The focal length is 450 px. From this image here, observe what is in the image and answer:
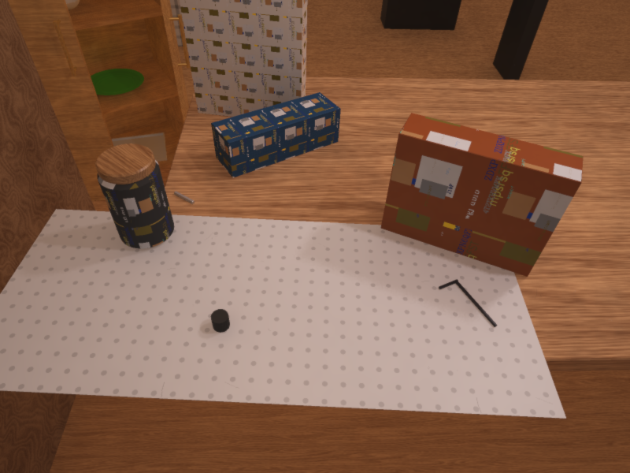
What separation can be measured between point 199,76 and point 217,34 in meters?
0.092

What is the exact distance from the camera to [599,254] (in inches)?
26.19

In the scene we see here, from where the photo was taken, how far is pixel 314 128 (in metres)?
0.792

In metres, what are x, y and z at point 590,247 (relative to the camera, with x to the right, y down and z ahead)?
(0.410, 0.017, 0.674)

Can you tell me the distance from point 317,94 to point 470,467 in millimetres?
933

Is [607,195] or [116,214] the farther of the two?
[607,195]

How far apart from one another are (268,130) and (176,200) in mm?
186

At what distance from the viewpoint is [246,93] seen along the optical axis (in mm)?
856

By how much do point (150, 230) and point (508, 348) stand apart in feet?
1.593

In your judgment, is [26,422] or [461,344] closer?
[461,344]

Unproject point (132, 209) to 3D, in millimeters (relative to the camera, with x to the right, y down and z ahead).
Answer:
(-235, -35, 582)

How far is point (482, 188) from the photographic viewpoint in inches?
22.38

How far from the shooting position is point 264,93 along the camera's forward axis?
0.851 m

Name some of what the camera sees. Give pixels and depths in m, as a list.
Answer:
- cap (220,320): 0.538 m
- jar (135,195): 0.569 m
- hex key (471,299): 0.594 m
- box (276,133): 0.752 m

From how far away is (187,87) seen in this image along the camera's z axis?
235.2cm

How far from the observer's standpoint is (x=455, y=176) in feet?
1.880

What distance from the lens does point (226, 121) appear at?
0.756 metres
